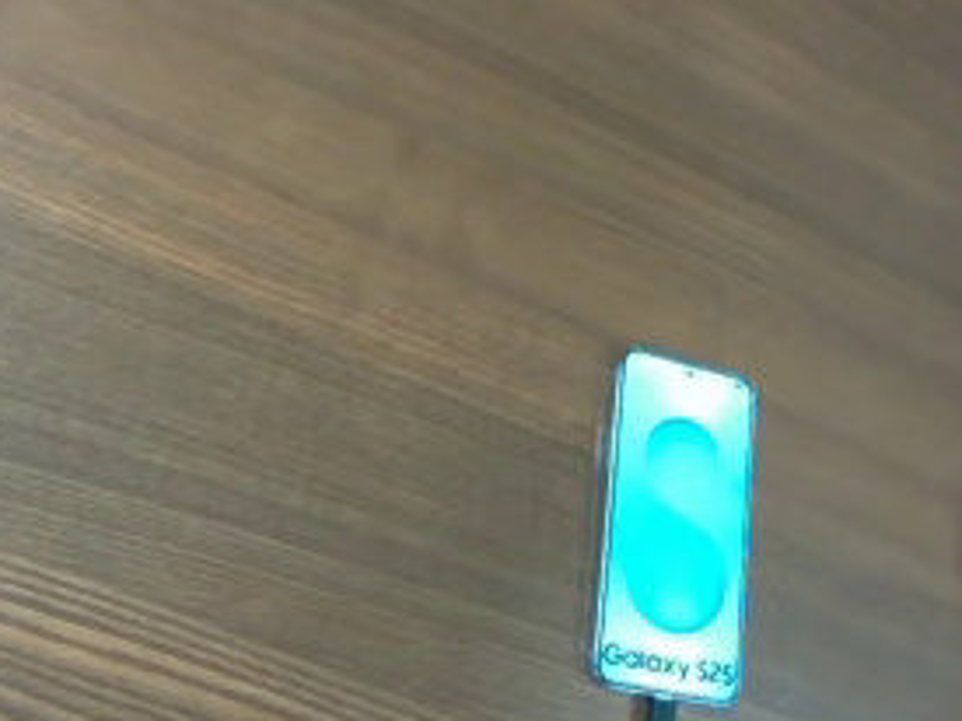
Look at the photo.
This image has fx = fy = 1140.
Along whichever side is longest, how long is the phone? Use a full sentence.
Answer:
Lengthwise, the phone comes in at around 14.4 cm.
Can you tell how far the phone is from the camera? Use a full sentence.
Answer:
The depth of the phone is 49.4 cm.
